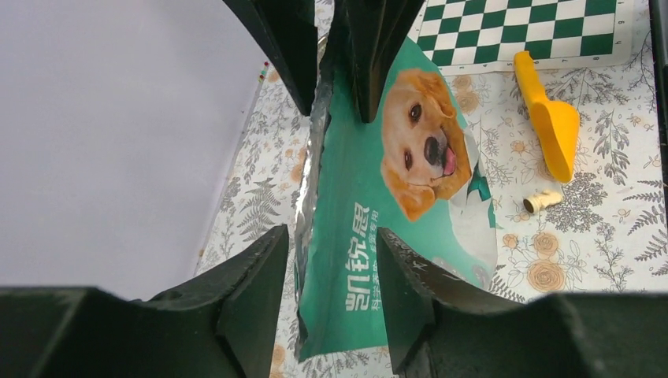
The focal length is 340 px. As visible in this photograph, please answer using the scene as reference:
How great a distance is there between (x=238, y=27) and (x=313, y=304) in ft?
2.632

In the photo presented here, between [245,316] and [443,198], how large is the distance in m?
0.231

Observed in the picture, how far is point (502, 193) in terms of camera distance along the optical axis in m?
0.469

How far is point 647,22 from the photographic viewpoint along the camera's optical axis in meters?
0.468

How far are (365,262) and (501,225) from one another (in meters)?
0.330

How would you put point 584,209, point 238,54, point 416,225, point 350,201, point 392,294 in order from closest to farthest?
point 392,294 → point 350,201 → point 416,225 → point 584,209 → point 238,54

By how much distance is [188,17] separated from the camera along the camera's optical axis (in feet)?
2.185

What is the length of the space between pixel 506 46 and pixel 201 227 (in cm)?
66.3

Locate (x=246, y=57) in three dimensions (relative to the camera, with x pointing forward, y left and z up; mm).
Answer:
(808, 214, 323)

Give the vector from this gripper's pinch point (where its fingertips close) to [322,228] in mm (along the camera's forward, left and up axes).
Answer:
(7, 4, 2)

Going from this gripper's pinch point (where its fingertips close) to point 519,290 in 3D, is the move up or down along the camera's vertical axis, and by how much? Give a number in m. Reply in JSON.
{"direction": "down", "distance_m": 0.102}

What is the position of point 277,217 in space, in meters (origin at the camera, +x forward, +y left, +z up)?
(0.632, 0.108, -0.047)

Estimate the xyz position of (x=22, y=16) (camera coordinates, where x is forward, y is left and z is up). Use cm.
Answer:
(44.8, 41.7, 23.5)

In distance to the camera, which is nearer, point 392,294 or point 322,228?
point 392,294

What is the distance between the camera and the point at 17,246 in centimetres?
44.6

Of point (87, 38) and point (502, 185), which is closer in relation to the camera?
point (502, 185)

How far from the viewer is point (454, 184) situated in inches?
11.51

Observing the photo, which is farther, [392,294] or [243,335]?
[392,294]

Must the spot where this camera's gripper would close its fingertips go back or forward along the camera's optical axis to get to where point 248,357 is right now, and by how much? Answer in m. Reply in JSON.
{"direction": "back", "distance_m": 0.063}

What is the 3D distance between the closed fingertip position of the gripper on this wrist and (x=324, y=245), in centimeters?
1.0

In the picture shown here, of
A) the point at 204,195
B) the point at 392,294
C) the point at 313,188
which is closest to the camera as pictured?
the point at 392,294

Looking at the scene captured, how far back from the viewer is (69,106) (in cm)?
49.4

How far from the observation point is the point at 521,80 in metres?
0.493

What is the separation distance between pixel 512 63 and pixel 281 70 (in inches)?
19.48

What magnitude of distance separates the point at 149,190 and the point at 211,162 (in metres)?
0.153

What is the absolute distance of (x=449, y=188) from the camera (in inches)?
11.34

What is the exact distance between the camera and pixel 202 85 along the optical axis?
701mm
